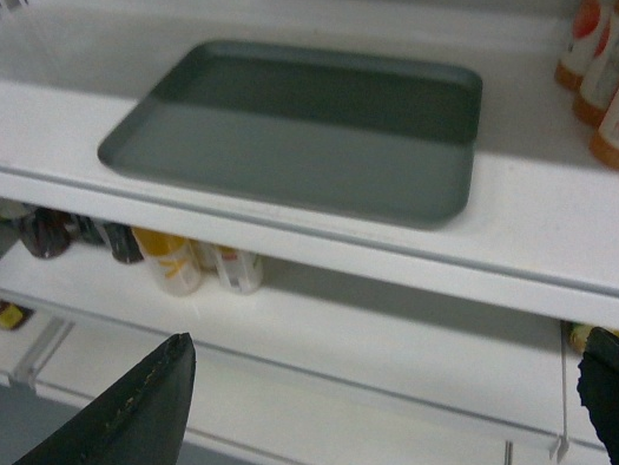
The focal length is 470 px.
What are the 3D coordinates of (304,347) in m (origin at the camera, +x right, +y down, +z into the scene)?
(-0.006, 0.158, 0.647)

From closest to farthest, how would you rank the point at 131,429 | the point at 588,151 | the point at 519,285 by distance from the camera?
the point at 131,429 < the point at 519,285 < the point at 588,151

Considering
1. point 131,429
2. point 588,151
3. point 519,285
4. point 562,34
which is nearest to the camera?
point 131,429

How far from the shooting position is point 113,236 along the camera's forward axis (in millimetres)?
741

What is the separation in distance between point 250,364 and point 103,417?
1.979 feet

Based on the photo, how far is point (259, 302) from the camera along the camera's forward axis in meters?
0.69

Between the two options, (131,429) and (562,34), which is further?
(562,34)

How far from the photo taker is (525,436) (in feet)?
1.81

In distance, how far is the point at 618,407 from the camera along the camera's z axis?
8.2cm

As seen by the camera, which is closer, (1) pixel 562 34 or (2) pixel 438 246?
(2) pixel 438 246

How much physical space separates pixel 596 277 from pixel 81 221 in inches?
29.10

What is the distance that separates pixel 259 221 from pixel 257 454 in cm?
57.8

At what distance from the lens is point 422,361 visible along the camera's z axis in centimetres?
61.3

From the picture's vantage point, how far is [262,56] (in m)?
0.59

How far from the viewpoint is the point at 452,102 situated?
50.2cm

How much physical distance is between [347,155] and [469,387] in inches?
13.59

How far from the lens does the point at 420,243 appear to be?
371mm

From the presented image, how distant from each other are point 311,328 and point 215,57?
0.38 meters

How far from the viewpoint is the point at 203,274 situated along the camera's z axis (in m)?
0.74

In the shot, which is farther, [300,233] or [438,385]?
[438,385]

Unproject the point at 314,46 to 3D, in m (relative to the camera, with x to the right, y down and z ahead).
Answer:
(0.007, -0.235, 0.600)

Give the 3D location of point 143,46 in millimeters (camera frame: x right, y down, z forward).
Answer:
(-216, -243, 632)

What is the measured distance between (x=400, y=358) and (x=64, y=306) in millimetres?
512
